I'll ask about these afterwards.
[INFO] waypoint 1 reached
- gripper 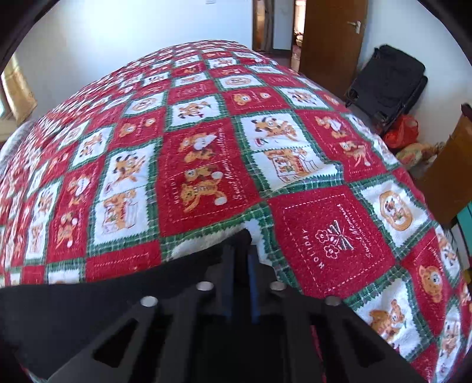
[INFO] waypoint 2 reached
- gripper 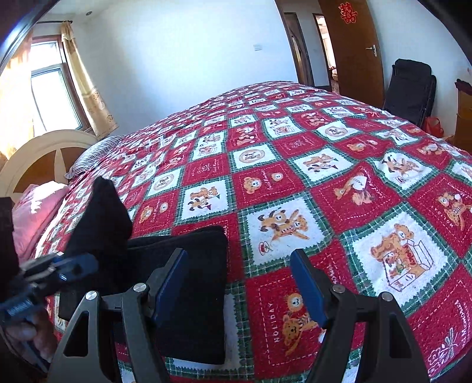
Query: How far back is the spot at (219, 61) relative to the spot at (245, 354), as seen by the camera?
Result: about 1586 mm
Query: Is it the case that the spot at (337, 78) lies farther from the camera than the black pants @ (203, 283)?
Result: yes
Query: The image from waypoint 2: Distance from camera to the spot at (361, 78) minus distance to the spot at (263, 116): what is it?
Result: about 995 mm
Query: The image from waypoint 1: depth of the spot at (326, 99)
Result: about 277 mm
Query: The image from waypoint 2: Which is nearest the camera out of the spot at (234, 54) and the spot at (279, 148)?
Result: the spot at (279, 148)
